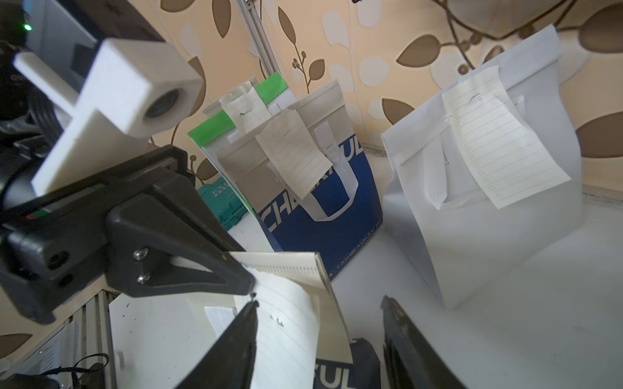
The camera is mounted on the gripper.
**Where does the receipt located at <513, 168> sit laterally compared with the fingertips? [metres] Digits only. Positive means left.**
-0.207

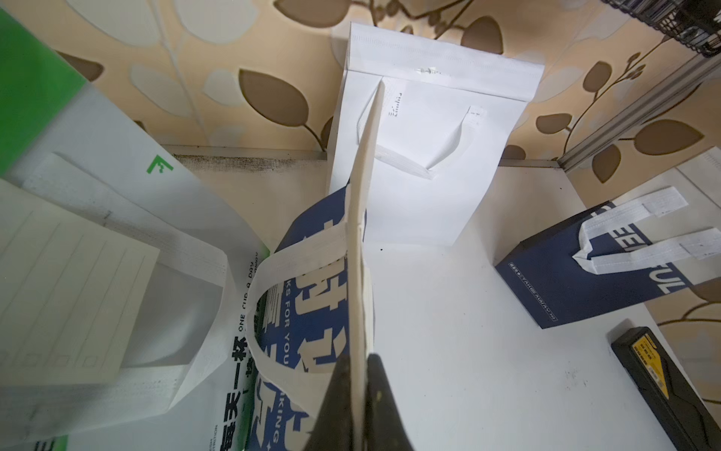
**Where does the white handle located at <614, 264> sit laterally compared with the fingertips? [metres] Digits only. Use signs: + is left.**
-0.338

